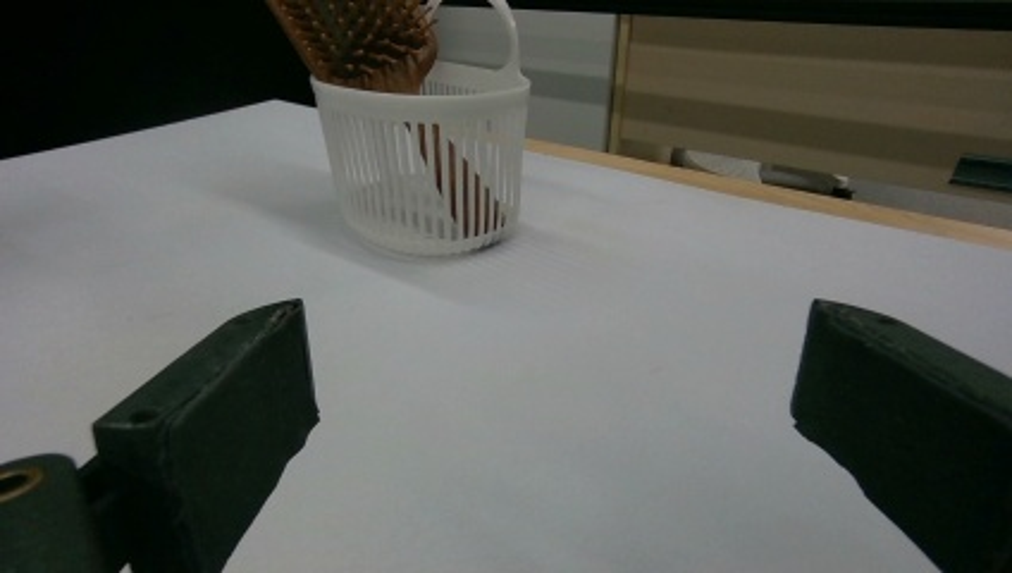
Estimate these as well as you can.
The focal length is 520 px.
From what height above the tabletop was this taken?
It's 15.5 cm up.

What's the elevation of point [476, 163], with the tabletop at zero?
It's 6.1 cm up.

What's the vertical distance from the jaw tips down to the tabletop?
The tips are 8.8 cm up.

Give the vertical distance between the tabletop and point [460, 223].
Its height is 2.6 cm.

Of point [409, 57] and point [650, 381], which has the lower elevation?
It's point [650, 381].

